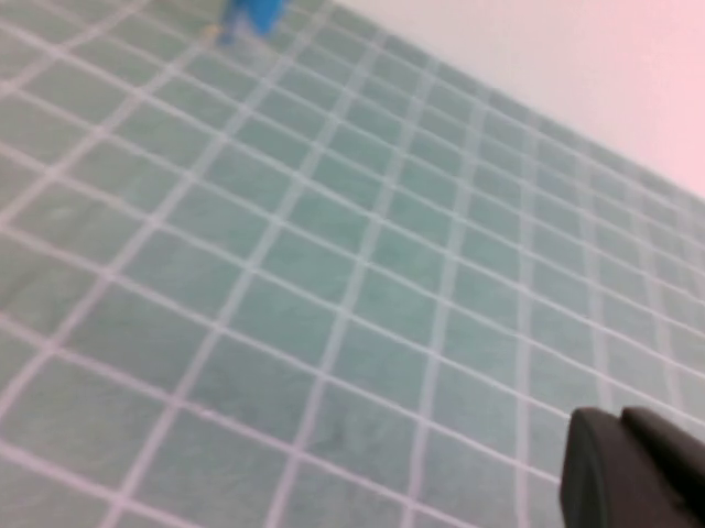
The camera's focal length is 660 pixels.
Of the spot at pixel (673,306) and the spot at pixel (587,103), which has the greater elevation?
spot at pixel (587,103)
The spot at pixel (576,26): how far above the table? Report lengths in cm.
7.2
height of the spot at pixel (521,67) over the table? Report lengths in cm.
2.5
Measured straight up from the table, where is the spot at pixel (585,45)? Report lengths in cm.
6.3
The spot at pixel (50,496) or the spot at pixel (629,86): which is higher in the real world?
spot at pixel (629,86)
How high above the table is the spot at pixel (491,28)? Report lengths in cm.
3.9
